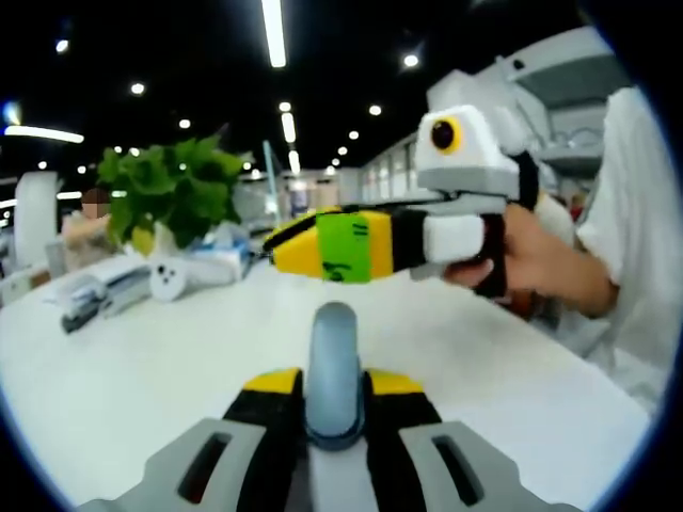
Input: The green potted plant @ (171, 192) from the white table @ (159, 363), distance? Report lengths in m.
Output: 0.243 meters
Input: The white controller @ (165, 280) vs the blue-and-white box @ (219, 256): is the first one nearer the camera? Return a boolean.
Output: True
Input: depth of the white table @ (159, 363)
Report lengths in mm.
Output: 129 millimeters
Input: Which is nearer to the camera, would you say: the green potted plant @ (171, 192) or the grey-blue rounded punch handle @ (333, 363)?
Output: The grey-blue rounded punch handle
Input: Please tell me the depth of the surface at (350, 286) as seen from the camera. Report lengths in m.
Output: 0.321 meters
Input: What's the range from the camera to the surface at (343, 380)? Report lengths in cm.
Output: 8.0 centimeters
